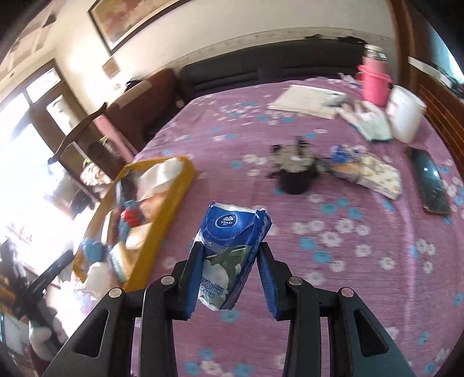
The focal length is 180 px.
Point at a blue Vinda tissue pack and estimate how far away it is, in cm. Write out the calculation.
Location: (231, 233)
Opposite edges: (194, 239), (252, 265)
Apparent size = sqrt((252 - 194)^2 + (265 - 239)^2) = 64 px
True size: about 4.0 cm
Depth = focal length * true size / apparent size = 180 * 4.0 / 64 = 11.2 cm
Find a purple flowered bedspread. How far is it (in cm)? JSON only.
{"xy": [339, 235], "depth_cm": 19.9}
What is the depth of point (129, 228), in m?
0.298
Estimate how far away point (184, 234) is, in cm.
28.0
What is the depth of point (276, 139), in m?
0.350
